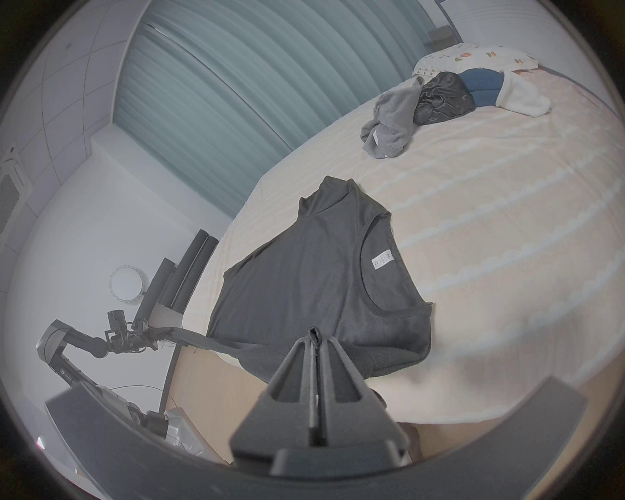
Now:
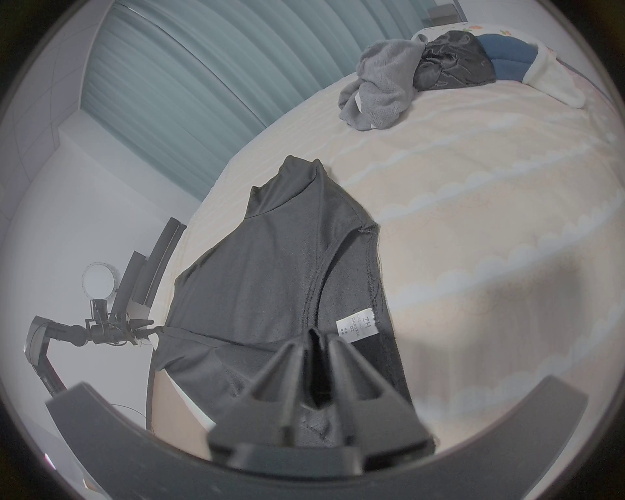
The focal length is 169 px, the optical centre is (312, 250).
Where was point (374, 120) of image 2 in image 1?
[387, 152]
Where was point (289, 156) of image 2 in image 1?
[327, 176]
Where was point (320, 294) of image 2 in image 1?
[361, 249]
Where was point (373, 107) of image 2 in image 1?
[386, 144]
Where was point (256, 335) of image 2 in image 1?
[320, 280]
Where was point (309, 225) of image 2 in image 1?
[350, 217]
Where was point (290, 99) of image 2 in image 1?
[312, 123]
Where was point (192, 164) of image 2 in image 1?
[222, 181]
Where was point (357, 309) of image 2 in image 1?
[382, 251]
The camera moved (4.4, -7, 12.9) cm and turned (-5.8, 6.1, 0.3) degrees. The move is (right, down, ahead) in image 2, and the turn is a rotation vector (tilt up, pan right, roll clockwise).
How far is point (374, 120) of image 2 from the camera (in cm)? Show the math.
Match in image 1: (387, 152)
Lens distortion: too large to triangulate
Estimated depth ≈ 21.5 cm
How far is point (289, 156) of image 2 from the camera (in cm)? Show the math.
Match in image 1: (327, 176)
Lens distortion: too large to triangulate
Estimated depth ≈ 34.3 cm
